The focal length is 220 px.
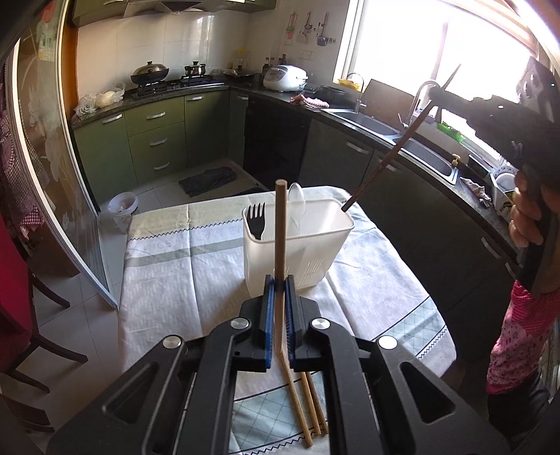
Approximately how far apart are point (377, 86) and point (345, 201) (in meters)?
1.170

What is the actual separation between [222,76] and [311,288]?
2044mm

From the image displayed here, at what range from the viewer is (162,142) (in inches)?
54.87

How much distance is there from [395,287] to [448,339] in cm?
18.9

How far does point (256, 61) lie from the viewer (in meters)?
1.635

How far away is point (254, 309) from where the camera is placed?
9.3 cm

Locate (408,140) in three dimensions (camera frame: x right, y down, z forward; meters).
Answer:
(0.781, -0.529, 1.037)

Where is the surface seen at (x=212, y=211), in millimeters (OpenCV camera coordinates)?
(-154, -43, 486)

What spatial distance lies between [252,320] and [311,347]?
2.8 centimetres

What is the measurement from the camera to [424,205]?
2.573 ft

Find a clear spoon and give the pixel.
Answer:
[298,203]

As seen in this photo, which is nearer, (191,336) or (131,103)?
(191,336)

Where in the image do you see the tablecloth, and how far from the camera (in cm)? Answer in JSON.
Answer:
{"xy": [168, 280], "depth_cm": 34.7}

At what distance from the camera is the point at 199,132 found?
156.5 centimetres

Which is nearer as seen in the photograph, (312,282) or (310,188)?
(312,282)

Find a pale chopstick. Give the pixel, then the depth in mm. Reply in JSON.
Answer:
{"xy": [280, 224], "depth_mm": 110}

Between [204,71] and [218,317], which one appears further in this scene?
[204,71]

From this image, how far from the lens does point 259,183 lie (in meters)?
1.832

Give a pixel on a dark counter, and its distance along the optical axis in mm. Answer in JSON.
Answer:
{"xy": [428, 173], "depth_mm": 714}

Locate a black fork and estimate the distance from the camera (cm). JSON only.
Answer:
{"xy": [256, 219], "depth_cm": 28.6}

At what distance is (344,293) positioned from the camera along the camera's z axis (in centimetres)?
38.0

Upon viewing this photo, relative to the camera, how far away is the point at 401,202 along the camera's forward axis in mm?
870
